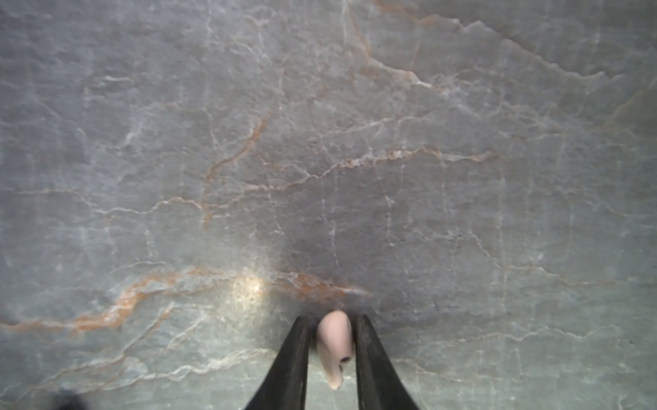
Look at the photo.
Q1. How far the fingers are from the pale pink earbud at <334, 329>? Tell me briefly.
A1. Measured from the fingertips, the pale pink earbud at <334, 329> is 0.4 cm away.

